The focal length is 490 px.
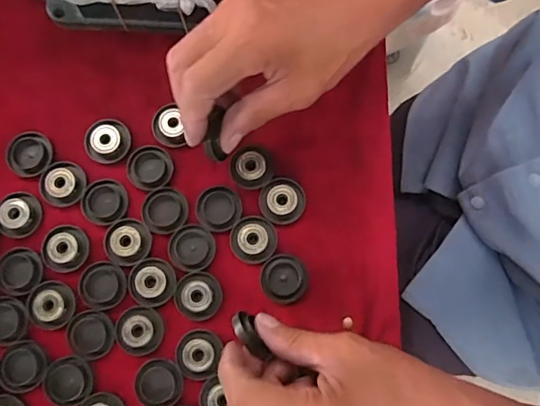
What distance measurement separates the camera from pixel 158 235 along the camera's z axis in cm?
35.2

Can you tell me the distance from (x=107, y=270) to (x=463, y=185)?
0.308m

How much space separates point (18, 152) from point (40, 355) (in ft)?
0.481

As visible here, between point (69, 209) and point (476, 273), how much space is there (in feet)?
1.117

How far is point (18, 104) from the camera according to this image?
377 millimetres

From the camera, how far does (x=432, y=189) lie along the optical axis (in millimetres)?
493

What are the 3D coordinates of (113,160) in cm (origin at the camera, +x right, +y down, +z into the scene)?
(-11.6, -3.1, 36.0)

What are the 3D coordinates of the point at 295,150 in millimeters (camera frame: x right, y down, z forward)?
(19, -39, 366)

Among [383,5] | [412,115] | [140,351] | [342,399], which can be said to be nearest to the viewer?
[342,399]

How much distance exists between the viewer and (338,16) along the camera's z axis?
27.7 centimetres

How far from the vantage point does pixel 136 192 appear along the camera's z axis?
357 mm

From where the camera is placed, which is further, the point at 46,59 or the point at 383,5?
the point at 46,59

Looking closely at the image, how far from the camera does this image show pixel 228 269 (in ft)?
1.143

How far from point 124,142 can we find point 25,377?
177 mm

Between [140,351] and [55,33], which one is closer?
[140,351]

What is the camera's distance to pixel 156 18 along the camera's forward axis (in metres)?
0.366

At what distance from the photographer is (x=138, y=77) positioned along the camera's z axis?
37.7cm

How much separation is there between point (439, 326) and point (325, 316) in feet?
0.410

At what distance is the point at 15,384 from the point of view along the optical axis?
1.090 ft

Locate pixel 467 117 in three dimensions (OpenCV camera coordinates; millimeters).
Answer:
(196, -85, 485)

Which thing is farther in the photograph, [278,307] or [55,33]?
[55,33]

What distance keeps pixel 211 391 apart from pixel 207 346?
0.030 m

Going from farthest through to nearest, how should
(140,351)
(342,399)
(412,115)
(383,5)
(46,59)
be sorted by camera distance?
(412,115), (46,59), (140,351), (383,5), (342,399)
